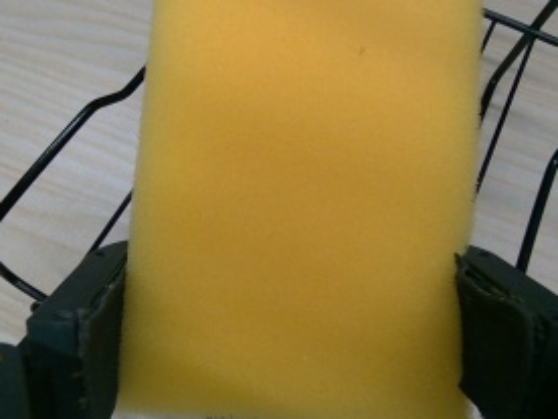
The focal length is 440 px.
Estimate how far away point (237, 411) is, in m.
0.085
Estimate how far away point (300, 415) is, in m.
0.085
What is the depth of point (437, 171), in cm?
8.8
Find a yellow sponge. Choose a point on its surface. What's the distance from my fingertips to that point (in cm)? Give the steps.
Where the fingertips would meet: at (280, 266), depth ≈ 11.2 cm
Yellow sponge: at (304, 191), depth ≈ 8.7 cm
Ahead = object depth - fingertip depth = 8.7 - 11.2 = -2.5 cm
Right of the fingertips ≈ 0.3 cm
Down from the fingertips ≈ -1.6 cm
Total distance = sqrt(ahead^2 + right^2 + down^2) = sqrt((-2.5)^2 + 0.3^2 + (-1.6)^2) = 3.0 cm
